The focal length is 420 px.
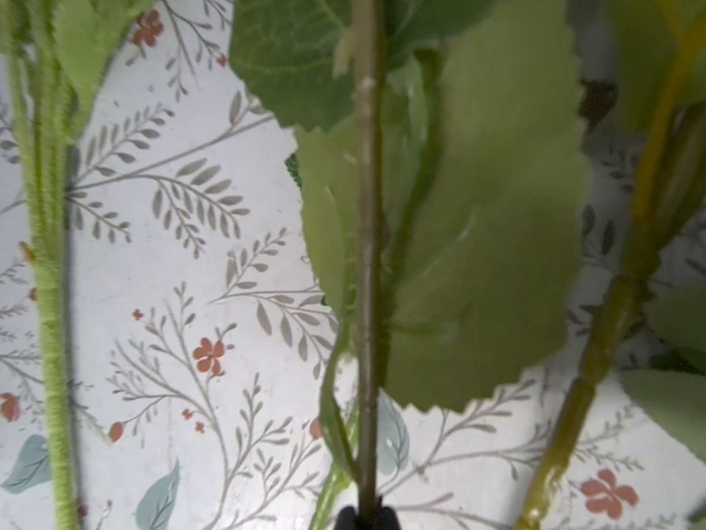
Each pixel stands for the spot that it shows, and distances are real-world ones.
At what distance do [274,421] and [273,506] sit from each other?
29 millimetres

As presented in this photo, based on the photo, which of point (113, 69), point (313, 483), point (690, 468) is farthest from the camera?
point (113, 69)

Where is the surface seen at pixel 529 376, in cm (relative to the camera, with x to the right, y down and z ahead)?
(5.5, 3.3, 12.8)

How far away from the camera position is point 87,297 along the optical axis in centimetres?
17.0

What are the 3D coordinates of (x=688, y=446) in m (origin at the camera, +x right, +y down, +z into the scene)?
(0.097, 0.049, 0.115)

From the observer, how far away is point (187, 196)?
6.24 inches

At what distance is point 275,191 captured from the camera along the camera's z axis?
0.491 feet

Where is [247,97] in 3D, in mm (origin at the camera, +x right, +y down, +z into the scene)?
(-37, -54, 152)

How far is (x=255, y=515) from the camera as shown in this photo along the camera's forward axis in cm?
15.2

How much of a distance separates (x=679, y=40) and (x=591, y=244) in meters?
0.054

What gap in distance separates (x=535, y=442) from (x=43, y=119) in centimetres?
19.9

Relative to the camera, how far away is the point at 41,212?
161 mm

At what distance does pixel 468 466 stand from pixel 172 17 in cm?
17.9

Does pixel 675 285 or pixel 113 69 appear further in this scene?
pixel 113 69

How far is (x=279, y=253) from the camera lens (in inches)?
5.88

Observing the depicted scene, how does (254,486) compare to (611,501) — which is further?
(254,486)

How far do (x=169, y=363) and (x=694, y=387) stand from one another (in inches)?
6.53

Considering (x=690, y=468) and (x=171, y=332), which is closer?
(x=690, y=468)

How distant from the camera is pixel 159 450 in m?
0.162

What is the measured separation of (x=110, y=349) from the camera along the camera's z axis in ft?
0.549

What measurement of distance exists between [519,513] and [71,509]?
169mm

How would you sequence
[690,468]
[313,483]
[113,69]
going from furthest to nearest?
[113,69] > [313,483] > [690,468]

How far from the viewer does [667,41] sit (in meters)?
0.086
